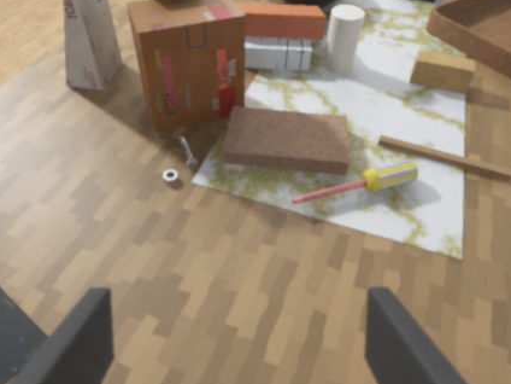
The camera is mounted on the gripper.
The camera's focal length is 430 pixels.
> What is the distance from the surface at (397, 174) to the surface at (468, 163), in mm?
87 mm.
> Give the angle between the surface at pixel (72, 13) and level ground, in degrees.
90 degrees.
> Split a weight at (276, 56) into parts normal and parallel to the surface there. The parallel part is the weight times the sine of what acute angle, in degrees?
90 degrees.
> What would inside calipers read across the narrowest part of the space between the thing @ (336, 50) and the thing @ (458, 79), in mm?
72 mm.
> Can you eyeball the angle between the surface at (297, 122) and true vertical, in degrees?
90 degrees.
